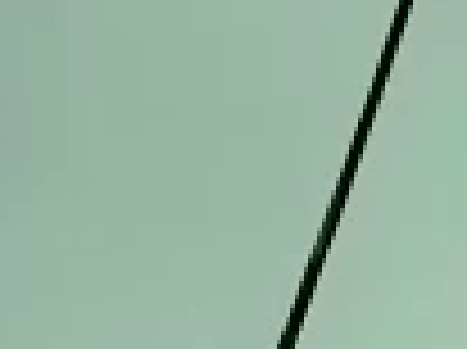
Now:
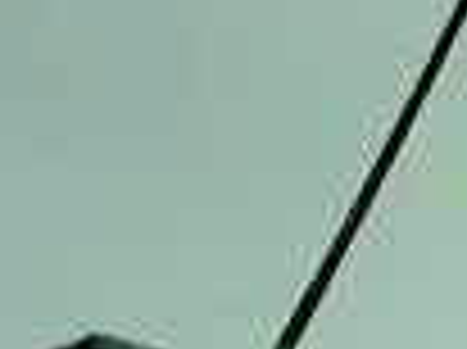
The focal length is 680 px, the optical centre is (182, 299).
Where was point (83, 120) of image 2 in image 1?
[33, 210]
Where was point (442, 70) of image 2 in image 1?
[382, 101]
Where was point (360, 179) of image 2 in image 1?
[317, 219]
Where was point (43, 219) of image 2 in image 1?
[7, 313]
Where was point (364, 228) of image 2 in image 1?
[329, 266]
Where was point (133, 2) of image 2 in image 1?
[65, 87]
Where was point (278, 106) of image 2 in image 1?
[225, 163]
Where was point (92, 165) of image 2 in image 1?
[48, 252]
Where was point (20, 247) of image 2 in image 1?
out of view
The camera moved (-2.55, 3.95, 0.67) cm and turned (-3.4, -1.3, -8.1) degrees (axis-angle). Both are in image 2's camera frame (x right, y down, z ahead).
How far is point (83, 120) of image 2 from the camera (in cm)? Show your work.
Match in image 1: (33, 210)
Lens distortion: too large to triangulate
Depth ≈ 86.1 cm
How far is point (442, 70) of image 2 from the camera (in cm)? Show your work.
Match in image 1: (382, 101)
Lens distortion: too large to triangulate
Depth ≈ 125.7 cm
